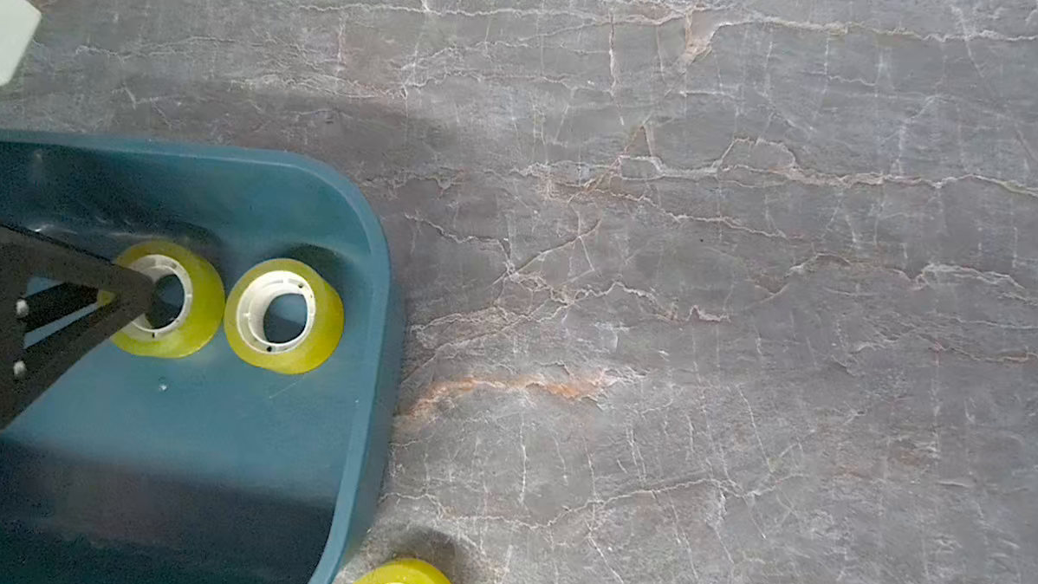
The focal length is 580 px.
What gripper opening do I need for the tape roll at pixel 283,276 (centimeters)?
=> Around 5.1 cm
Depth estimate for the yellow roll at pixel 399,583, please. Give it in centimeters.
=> Around 22.4 cm
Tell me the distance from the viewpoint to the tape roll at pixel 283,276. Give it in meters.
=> Around 0.258 m
